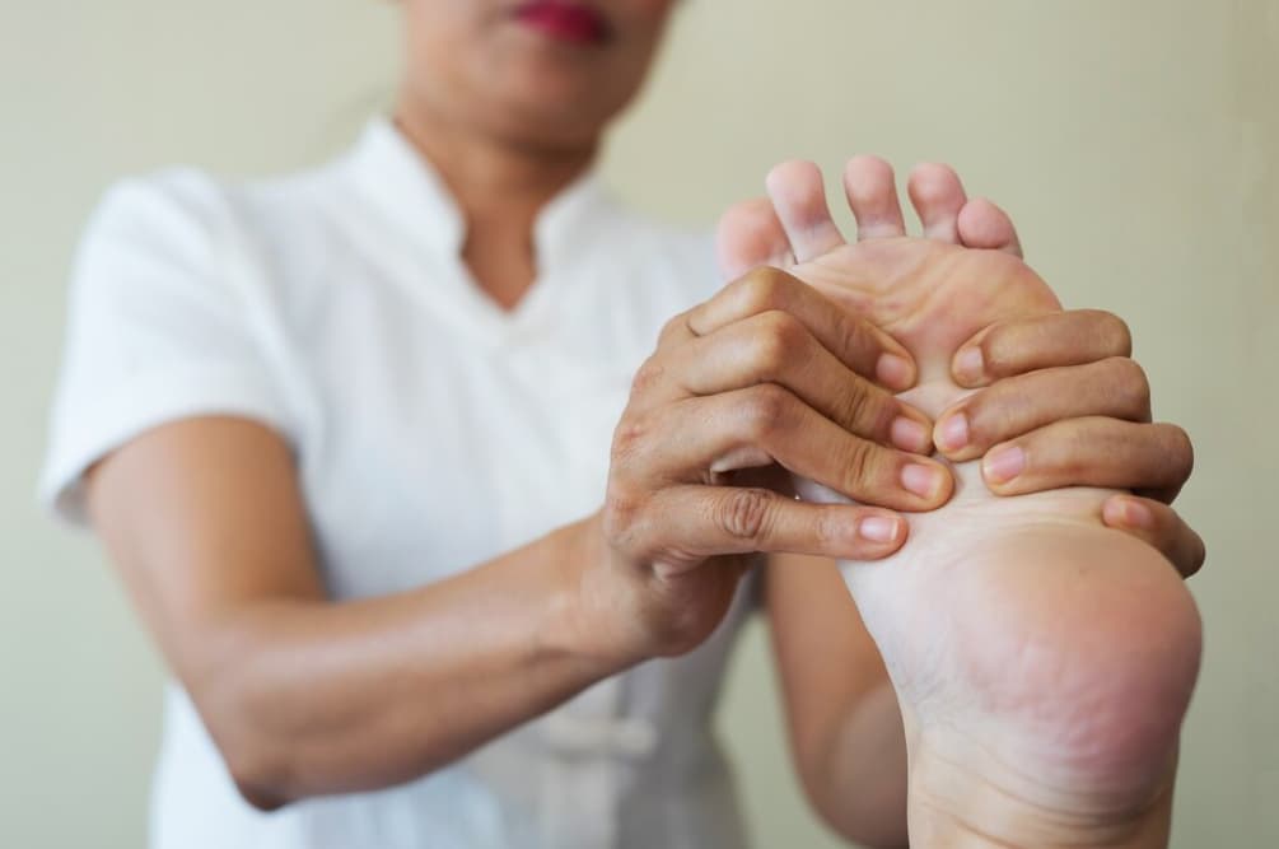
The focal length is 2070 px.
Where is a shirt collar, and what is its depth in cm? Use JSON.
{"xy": [443, 211], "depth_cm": 113.8}
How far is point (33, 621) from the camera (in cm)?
144.9
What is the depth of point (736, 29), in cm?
155.7
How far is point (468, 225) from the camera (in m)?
1.166
